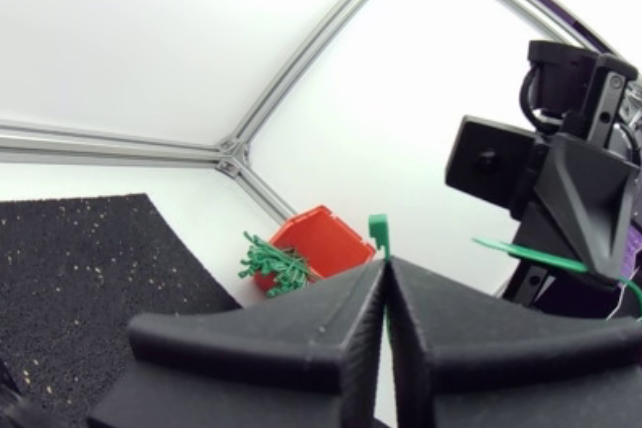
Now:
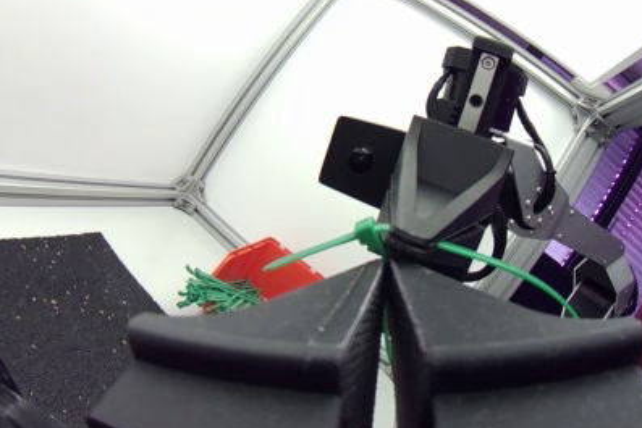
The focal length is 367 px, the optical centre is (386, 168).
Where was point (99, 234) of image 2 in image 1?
[145, 196]
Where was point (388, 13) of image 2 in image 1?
out of view
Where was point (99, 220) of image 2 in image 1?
[140, 181]
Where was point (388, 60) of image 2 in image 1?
[449, 34]
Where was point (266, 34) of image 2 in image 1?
out of view
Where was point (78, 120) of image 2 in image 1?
[127, 73]
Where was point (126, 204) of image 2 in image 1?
[170, 165]
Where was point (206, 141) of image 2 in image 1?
[254, 103]
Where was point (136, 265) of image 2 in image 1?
[183, 230]
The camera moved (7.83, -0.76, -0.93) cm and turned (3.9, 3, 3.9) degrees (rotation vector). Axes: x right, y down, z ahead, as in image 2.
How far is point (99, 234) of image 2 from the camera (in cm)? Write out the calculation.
Same point in image 1: (145, 196)
Lens distortion: too large to triangulate
Depth by eye ≈ 45.1 cm
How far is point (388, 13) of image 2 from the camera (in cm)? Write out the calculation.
Same point in image 1: out of view, so can't triangulate
Depth by eye ≈ 85.3 cm
